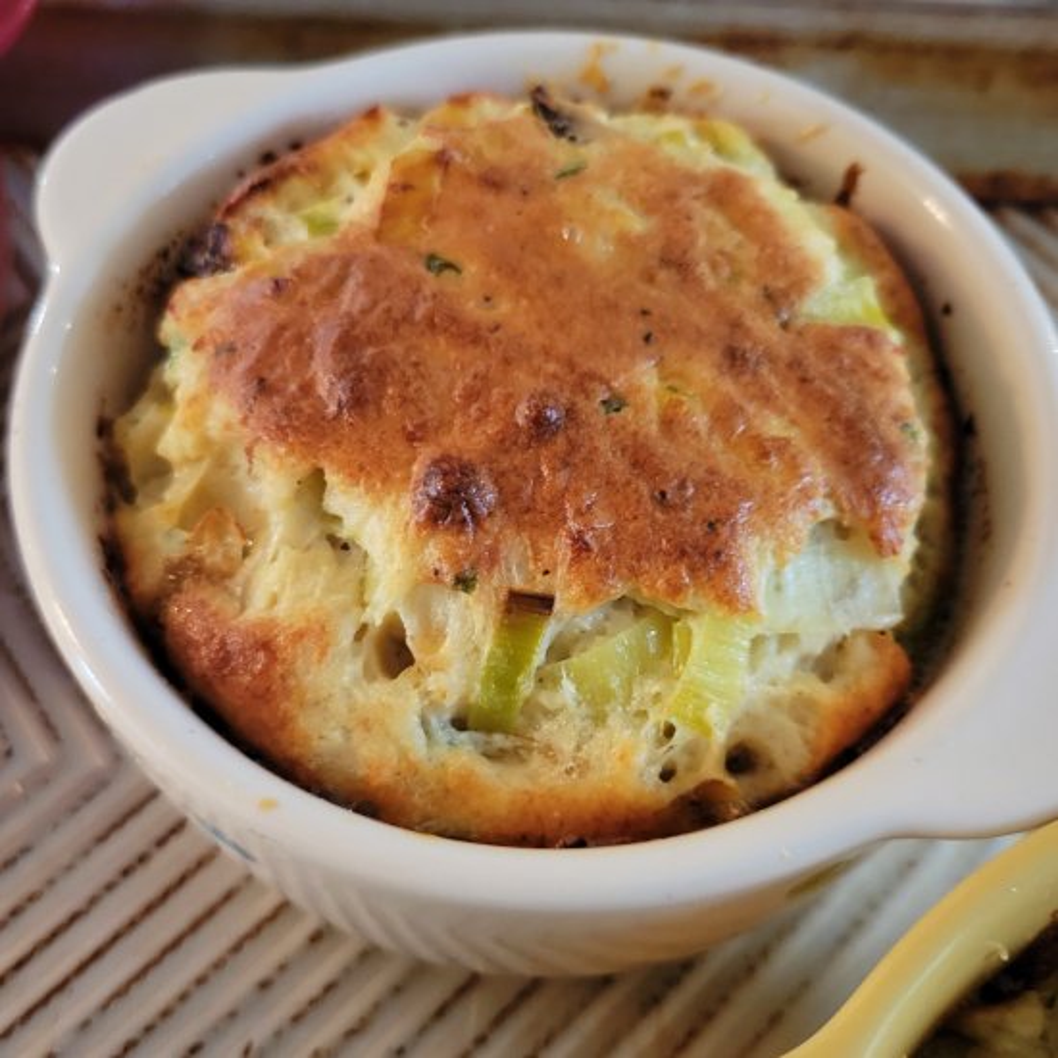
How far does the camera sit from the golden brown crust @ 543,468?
Its depth is about 23.8cm.

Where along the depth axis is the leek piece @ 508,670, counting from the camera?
I'd say 23.2cm.

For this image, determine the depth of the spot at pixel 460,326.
Its depth is about 24.8cm.

